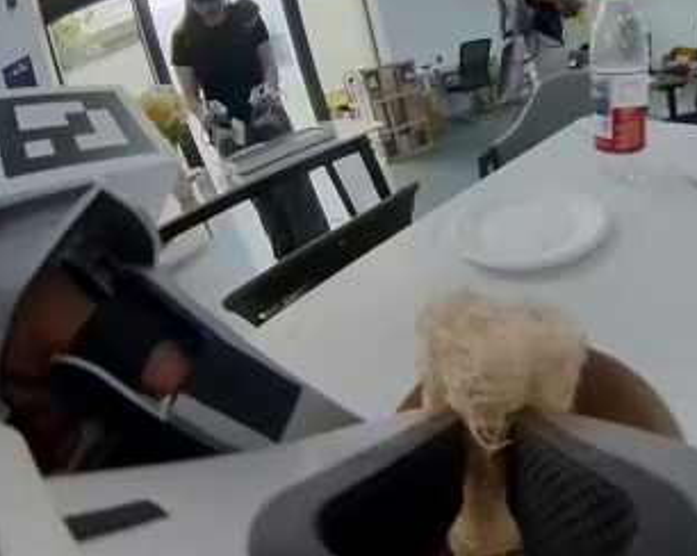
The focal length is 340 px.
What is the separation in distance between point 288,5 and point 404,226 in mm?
3951

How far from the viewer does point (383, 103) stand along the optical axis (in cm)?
287.3

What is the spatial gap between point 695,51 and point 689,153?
7.220m

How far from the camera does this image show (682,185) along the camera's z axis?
233mm

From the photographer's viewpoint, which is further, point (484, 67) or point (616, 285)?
point (484, 67)

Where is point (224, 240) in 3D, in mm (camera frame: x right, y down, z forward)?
(-1071, -302, 3108)

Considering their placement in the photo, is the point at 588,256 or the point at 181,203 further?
the point at 181,203

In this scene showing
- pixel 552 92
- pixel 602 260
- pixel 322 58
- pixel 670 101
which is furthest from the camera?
pixel 322 58

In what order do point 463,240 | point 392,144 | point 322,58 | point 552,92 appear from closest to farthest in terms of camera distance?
point 463,240 → point 552,92 → point 392,144 → point 322,58

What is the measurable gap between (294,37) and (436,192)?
8.912 feet

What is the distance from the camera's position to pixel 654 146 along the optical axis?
0.313 m

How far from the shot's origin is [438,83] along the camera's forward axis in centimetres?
360.4

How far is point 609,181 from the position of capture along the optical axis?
29.3 cm

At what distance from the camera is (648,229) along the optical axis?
0.213 m

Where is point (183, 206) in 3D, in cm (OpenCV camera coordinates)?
(-44.7, -17.7, 94.8)

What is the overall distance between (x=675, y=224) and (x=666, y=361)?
0.513ft

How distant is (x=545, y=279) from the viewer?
22.8 cm

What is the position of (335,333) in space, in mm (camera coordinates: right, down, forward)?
(-10, 44, 282)

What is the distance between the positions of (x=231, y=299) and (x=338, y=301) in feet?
1.351

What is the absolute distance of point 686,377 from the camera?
0.122m

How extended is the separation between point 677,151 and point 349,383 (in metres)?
0.473

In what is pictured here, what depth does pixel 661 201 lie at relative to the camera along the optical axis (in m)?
0.229

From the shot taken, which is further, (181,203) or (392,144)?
(392,144)
